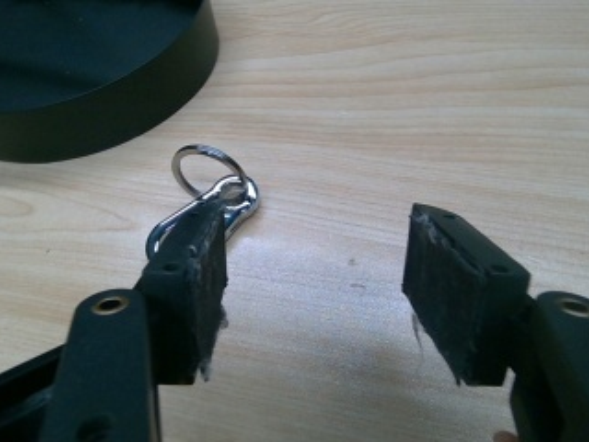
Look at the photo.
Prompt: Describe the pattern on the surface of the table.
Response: The table has a pale wood-grain pattern with fine, wavy streaks.

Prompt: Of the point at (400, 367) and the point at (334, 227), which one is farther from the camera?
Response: The point at (334, 227) is farther.

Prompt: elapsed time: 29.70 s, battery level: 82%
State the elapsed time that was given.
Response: The elapsed time is 29.70 s.

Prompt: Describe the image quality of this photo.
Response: Slightly soft and grainy

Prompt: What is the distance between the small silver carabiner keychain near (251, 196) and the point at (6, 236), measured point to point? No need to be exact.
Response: Roughly 4 in in a straight line.

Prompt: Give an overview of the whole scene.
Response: Two black gripper fingers with worn, scuffed inner faces reach in over a light wooden surface. A shiny silver clip with a ring attached lies partly behind the left finger. Part of a dark, round-edged container is visible in the upper left corner.

